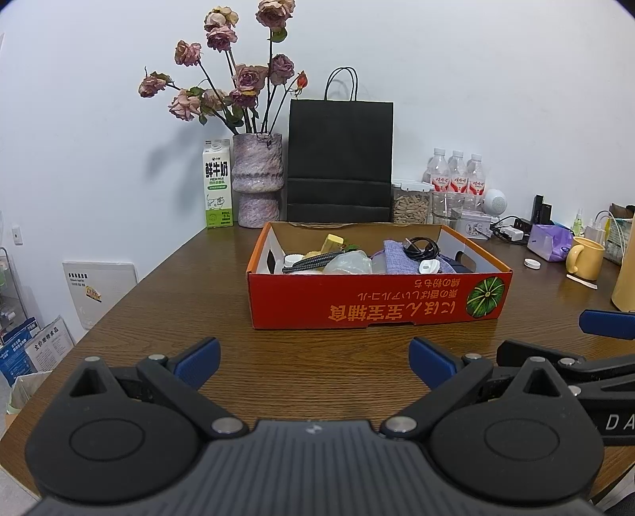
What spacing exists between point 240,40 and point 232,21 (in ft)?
0.679

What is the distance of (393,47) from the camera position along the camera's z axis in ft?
2.112

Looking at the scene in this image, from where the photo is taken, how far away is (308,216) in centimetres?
72.2

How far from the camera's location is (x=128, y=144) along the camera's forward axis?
757 millimetres

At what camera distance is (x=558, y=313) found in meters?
0.347

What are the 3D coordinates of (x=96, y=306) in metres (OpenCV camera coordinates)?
(-0.904, 0.168, 0.976)

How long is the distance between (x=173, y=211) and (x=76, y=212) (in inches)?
18.12

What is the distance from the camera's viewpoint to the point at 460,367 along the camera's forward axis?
0.094 metres

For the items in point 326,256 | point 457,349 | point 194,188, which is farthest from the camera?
point 194,188

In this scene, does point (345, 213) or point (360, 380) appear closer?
point (360, 380)

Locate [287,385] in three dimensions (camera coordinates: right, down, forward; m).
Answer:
(-0.025, 0.109, 0.254)

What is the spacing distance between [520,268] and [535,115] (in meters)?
0.597

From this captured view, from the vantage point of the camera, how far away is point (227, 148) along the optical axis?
27.24 inches

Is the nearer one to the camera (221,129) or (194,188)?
(221,129)

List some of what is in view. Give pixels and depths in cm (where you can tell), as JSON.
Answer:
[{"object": "black paper bag", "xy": [340, 159], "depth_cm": 67.4}, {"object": "clear plastic bag", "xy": [349, 262]}, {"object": "yellow block", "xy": [332, 241], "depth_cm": 37.7}, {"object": "black cable", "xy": [421, 248]}, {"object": "milk carton", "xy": [217, 183], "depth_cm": 71.2}, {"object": "purple cloth pouch", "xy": [401, 258], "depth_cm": 40.2}]

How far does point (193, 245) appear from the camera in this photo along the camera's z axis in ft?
2.012

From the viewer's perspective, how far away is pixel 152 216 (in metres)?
0.847

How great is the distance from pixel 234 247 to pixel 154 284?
20.4cm
